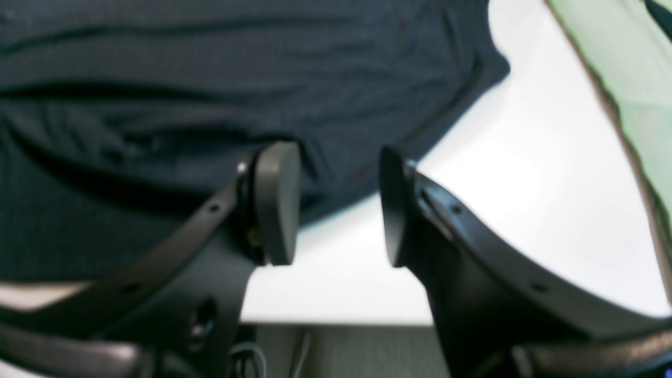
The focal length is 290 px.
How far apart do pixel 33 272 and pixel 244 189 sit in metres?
0.179

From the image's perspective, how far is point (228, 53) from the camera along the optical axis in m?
0.273

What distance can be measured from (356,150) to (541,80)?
0.240 m

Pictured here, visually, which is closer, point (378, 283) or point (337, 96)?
point (378, 283)

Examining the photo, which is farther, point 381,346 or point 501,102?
point 501,102

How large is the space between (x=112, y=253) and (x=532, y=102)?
385 millimetres

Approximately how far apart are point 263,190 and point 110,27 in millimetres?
309

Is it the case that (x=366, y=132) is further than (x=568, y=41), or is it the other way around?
(x=568, y=41)

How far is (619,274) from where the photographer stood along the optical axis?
0.219m

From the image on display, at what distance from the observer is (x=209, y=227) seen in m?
0.075

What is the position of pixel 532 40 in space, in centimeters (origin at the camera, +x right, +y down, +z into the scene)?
(23.8, -18.1, 34.7)

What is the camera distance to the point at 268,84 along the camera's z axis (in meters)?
0.261

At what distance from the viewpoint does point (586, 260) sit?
220mm

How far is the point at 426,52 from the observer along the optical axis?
1.021 feet

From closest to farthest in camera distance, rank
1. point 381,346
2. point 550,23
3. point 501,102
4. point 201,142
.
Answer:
point 381,346, point 201,142, point 501,102, point 550,23

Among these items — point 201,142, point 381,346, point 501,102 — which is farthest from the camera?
point 501,102

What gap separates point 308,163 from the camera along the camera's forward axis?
0.740 ft

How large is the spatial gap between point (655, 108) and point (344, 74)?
347 millimetres

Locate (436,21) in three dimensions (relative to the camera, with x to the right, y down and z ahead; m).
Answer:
(0.118, -0.199, 0.338)

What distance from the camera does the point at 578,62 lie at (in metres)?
0.339

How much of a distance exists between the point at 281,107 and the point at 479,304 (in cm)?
22.5

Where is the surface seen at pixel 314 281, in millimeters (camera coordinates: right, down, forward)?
(-14, 60, 187)

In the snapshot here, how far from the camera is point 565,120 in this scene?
0.291 meters
